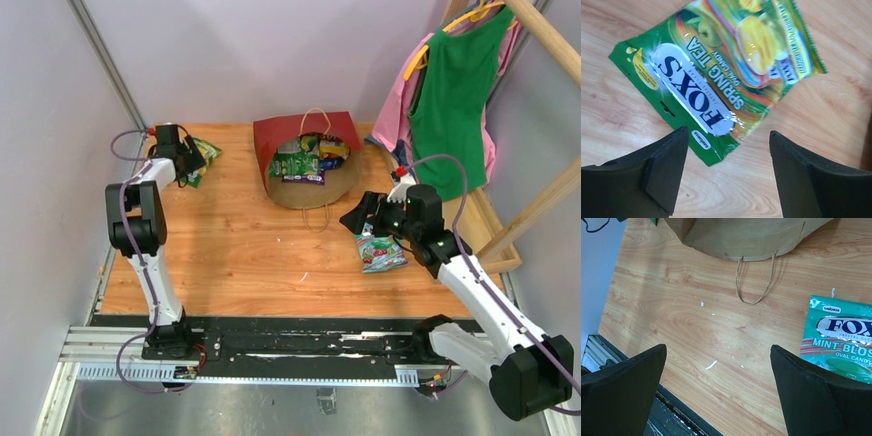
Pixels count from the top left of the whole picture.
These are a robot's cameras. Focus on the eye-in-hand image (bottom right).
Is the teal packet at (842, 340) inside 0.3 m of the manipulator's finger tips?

yes

